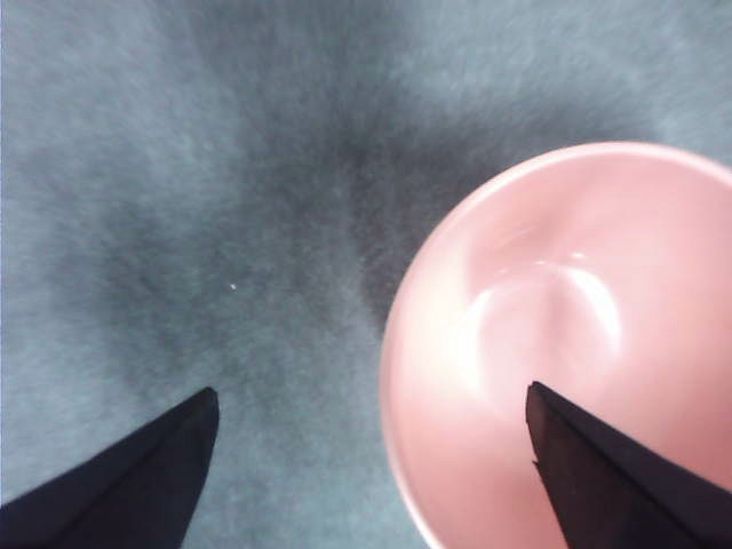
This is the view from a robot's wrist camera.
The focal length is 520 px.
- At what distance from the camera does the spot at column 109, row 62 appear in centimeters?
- Somewhere near 17.9 cm.
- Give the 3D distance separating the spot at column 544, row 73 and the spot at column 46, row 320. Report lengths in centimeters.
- The distance is about 19.3 cm.
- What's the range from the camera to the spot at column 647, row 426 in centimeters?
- Approximately 16.5 cm.
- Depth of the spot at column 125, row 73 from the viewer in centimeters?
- It's roughly 17.9 cm from the lens.
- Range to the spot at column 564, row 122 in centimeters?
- 18.8 cm or so.
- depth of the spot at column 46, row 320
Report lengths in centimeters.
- Around 17.6 cm.
